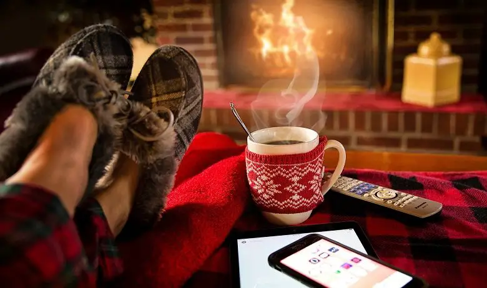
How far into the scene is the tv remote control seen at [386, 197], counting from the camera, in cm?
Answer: It's roughly 94.7 cm from the lens.
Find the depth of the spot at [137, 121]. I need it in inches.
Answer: I'd estimate 33.1 in.
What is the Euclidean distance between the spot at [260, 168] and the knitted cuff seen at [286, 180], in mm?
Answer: Around 36 mm, point to point.
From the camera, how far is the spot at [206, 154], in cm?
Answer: Close to 110.1 cm.
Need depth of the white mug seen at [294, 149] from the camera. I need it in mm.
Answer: Roughly 873 mm from the viewpoint.
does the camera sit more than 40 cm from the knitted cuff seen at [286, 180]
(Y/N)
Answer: Y
